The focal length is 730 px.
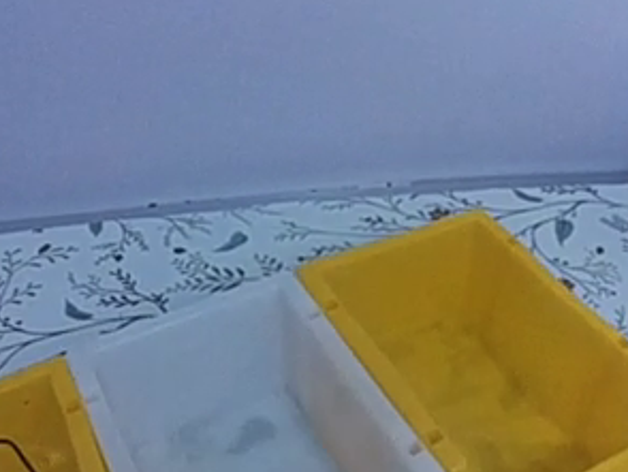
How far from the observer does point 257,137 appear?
549mm

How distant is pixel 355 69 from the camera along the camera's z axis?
52.3 centimetres

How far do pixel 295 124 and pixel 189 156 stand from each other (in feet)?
0.279

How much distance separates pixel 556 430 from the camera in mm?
375

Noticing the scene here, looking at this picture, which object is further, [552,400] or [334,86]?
[334,86]

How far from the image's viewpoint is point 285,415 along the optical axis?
390mm

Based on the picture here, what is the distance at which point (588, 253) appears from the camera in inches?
19.67

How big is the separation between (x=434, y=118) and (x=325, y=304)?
0.256 m

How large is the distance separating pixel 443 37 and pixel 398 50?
3.4 cm

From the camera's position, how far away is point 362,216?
53.2 centimetres

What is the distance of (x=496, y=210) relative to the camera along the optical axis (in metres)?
0.536

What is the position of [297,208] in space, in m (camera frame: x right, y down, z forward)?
(-0.012, -0.021, 0.541)

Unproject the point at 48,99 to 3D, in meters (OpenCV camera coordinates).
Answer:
(-0.195, -0.101, 0.505)

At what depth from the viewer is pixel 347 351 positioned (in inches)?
12.93

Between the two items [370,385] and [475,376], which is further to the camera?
[475,376]

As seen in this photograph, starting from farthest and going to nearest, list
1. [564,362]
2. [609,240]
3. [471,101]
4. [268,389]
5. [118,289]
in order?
[471,101], [609,240], [118,289], [268,389], [564,362]

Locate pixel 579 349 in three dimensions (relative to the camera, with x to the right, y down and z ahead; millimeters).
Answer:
(134, 56, 348)

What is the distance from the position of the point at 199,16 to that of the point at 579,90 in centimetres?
30.1

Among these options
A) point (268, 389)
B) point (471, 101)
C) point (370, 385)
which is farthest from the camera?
point (471, 101)

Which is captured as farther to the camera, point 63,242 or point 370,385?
point 63,242

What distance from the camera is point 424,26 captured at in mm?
506

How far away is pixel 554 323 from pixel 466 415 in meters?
0.073

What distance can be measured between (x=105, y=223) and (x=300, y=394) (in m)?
0.230
